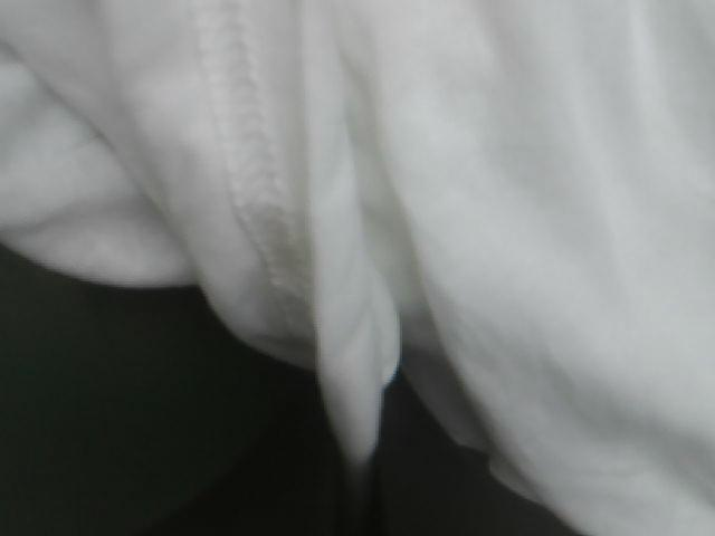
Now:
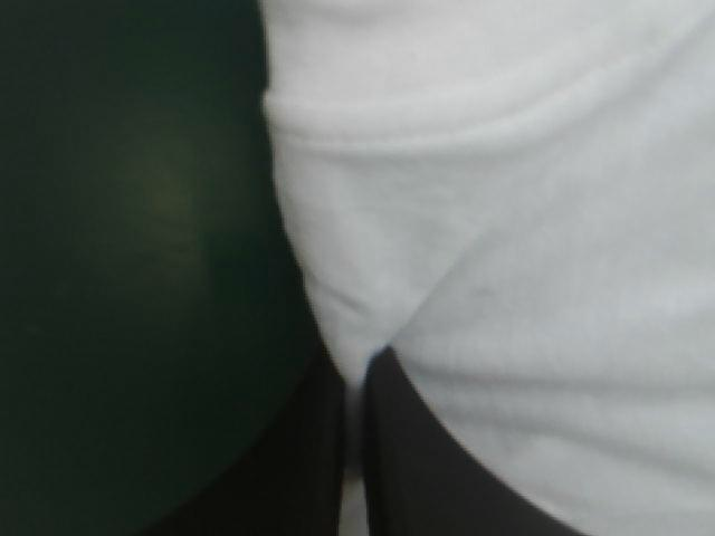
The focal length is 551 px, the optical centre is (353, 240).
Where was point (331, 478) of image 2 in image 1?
on the gripper
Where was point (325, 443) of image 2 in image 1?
on the gripper
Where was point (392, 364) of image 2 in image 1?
on the gripper
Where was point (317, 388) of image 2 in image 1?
on the gripper
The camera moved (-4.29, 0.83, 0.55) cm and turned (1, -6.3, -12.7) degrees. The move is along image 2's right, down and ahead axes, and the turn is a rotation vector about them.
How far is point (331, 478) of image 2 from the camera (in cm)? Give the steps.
Match in image 1: it moves with the camera, so can't triangulate
Depth ≈ 7.2 cm
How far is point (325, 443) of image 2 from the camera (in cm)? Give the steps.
Match in image 1: it moves with the camera, so can't triangulate
Depth ≈ 7.9 cm
